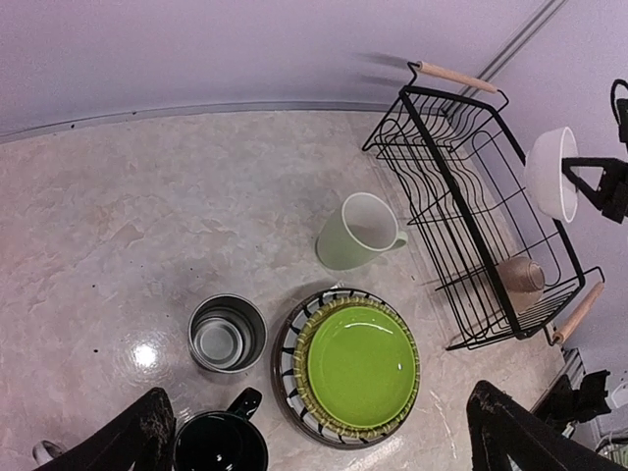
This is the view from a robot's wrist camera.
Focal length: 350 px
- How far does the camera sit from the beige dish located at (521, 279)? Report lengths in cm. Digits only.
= 56.1
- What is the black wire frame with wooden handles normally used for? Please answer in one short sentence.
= It is normally used to hold dishes while they dry or are stored.
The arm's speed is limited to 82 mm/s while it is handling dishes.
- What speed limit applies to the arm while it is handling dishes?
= 82 mm/s
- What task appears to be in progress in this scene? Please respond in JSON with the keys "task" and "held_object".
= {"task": "moving dishes into or out of a dish rack", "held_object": "white bowl or cup"}
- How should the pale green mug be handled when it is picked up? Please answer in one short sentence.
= It should be grasped gently but securely by its handle or sides so that it does not slip or chip.
